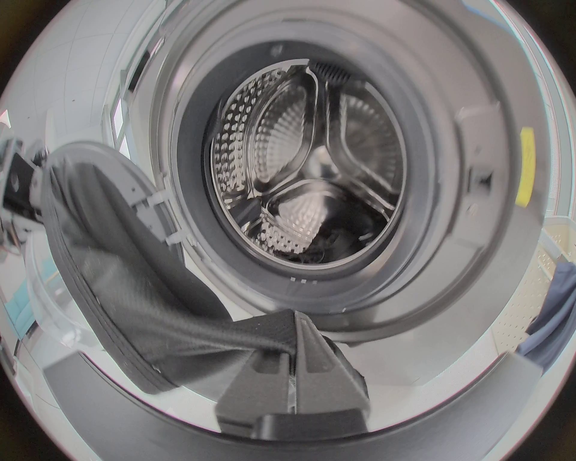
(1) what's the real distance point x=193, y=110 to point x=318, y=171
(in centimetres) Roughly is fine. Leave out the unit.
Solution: 31
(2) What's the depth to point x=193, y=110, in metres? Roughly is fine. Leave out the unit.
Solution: 0.15
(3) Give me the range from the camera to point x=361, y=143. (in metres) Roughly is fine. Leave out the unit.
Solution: 0.32
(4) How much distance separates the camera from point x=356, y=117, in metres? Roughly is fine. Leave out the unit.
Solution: 0.29
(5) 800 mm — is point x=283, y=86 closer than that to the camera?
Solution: Yes.
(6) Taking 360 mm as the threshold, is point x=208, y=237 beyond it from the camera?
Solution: No.
